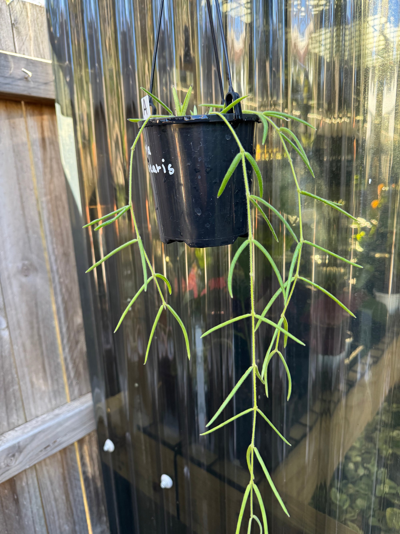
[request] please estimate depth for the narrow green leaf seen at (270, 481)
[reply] about 18.2 in
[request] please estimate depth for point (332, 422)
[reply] about 31.2 in
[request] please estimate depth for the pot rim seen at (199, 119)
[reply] about 20.1 in
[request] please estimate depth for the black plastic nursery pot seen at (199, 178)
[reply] about 21.1 in
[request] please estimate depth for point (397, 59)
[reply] about 25.3 in
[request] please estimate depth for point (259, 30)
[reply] about 29.5 in
